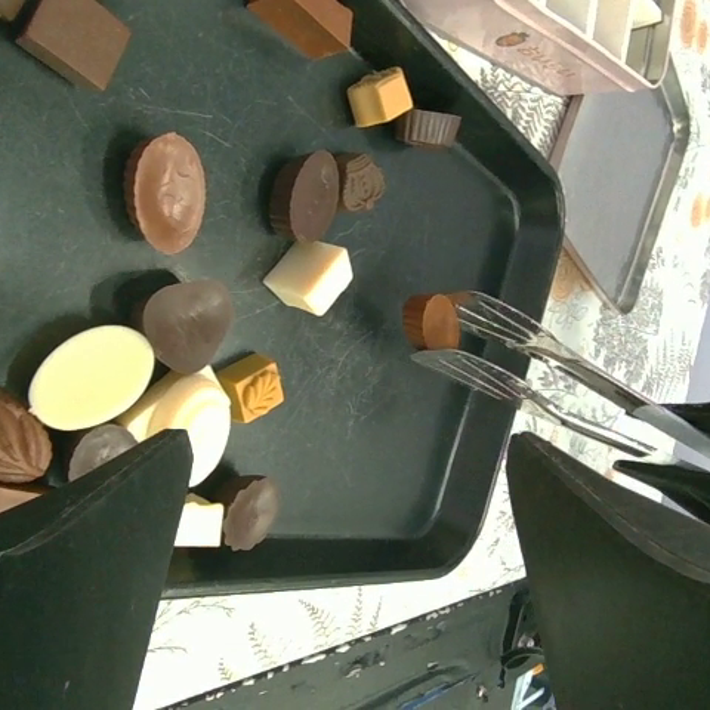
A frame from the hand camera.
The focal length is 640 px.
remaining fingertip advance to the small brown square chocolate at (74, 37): 96 millimetres
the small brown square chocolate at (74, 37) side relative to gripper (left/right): left
